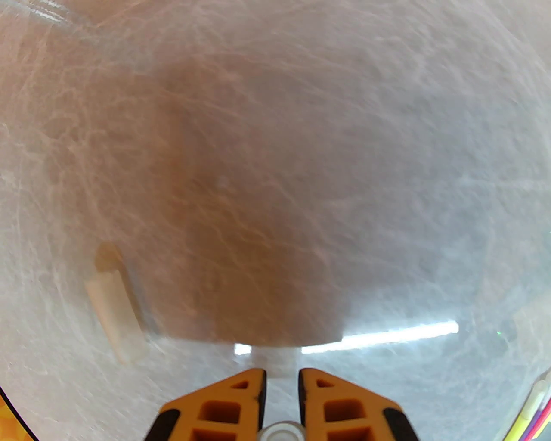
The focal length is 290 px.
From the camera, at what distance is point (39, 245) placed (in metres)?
0.099

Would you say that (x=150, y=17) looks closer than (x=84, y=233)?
Yes

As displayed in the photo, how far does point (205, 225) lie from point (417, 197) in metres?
0.072

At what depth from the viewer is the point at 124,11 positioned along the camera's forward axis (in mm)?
75

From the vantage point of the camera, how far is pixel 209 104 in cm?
8.5

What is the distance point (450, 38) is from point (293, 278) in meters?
0.112

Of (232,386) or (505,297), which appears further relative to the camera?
(505,297)

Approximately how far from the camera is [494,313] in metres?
0.100

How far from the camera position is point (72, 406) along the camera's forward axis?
12.7cm

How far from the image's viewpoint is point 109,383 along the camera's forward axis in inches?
4.58

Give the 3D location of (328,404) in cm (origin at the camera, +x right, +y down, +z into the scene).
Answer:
(1.5, 4.6, 6.6)

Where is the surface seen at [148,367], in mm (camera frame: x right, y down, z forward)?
(-57, 62, 111)

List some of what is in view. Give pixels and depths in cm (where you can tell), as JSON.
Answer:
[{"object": "clear cap", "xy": [279, 364]}, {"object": "loose cap", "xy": [116, 310], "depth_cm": 9.5}]

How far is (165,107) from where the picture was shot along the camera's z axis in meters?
0.085

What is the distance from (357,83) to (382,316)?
0.272 feet

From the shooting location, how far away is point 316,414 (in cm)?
6.1

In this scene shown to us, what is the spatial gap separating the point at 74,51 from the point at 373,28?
0.120 meters
